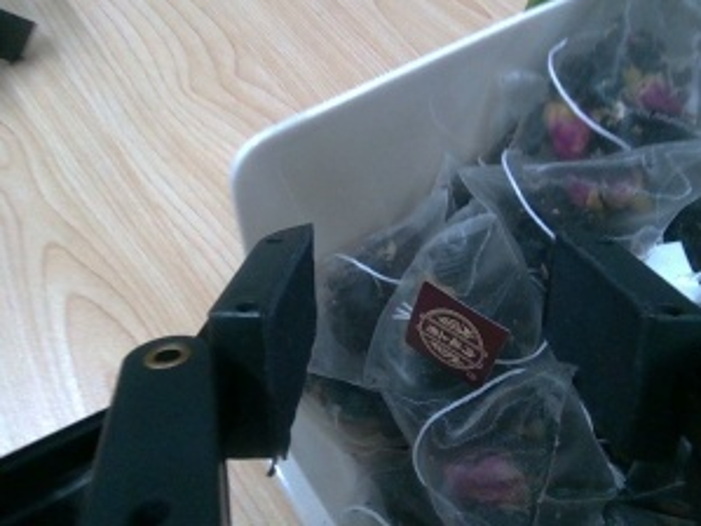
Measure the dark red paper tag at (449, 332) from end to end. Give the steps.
Physical span ≈ 1.9 cm
Endpoints: (413, 311), (493, 359)
Apparent span = sqrt((493 - 413)^2 + (359 - 311)^2) = 93 px
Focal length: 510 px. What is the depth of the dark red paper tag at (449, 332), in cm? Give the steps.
Depth = focal length * physical span / apparent span = 510 * 1.9 / 93 = 10.4 cm
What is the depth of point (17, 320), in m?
0.192
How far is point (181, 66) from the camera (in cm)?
27.8
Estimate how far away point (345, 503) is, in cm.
11.4
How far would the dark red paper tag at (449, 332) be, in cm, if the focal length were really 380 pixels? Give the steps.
Depth = focal length * physical span / apparent span = 380 * 1.9 / 93 = 7.8 cm
